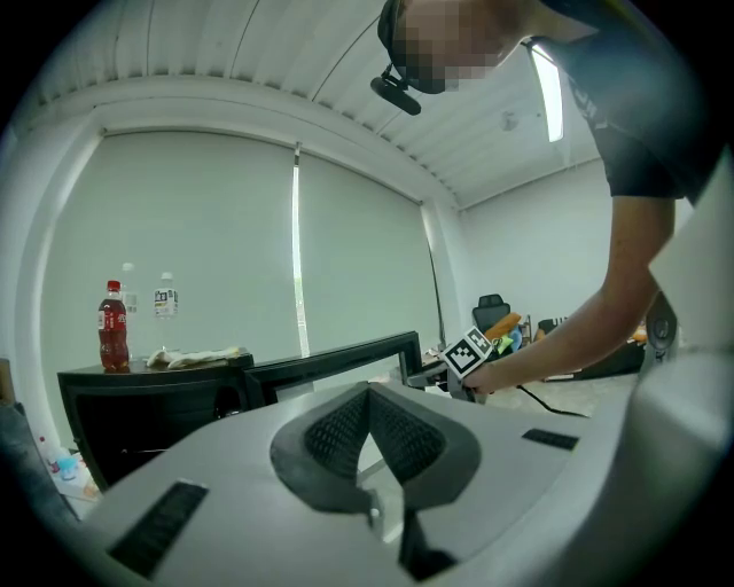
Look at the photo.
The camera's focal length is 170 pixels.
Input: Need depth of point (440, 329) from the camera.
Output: 79.9 inches
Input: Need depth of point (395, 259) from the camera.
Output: 65.5 inches
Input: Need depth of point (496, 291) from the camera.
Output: 92.0 inches
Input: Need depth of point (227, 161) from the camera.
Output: 32.4 inches
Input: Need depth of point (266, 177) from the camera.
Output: 39.1 inches
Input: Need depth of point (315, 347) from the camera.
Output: 41.1 inches
